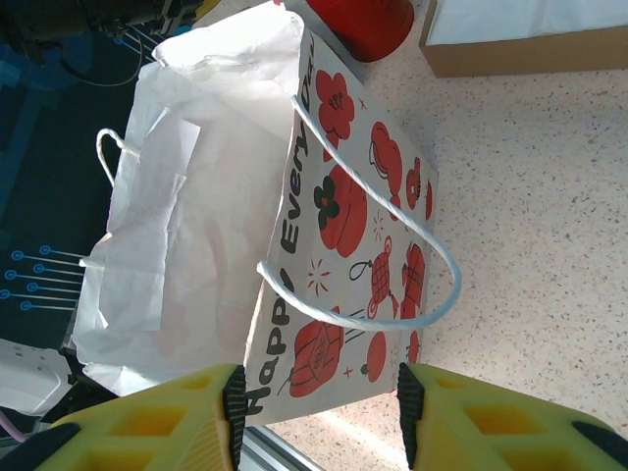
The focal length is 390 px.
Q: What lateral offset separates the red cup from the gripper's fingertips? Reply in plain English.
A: 6 cm to the right, approximately.
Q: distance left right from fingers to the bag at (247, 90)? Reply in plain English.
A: Maybe 5 cm to the left.
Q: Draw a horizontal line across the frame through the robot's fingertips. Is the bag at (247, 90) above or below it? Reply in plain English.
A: The bag at (247, 90) appears above the robot's fingertips in the frame.
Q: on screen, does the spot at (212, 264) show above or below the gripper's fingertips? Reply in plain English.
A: In the camera image, the spot at (212, 264) is above the gripper's fingertips.
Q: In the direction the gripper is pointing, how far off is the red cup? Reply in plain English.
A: About 42 cm.
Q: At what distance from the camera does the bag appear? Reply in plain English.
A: It's roughly 28 cm from the lens.
